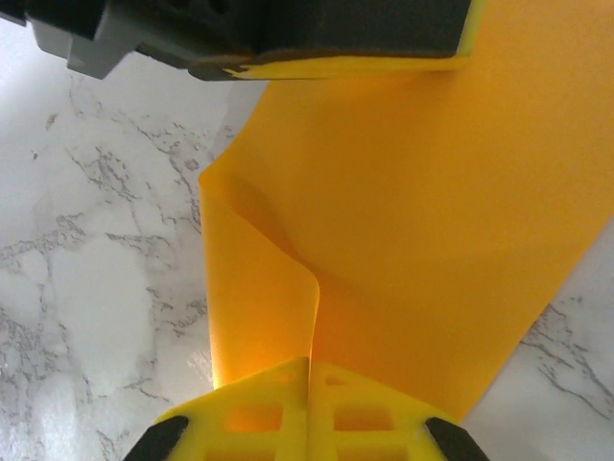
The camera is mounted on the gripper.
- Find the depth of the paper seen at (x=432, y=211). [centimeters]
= 10
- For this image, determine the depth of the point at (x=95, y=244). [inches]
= 5
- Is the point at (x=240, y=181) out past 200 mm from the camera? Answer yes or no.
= No.
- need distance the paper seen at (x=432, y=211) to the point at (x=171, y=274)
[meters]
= 0.08
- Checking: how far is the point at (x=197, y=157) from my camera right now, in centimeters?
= 13
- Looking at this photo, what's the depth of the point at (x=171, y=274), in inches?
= 5
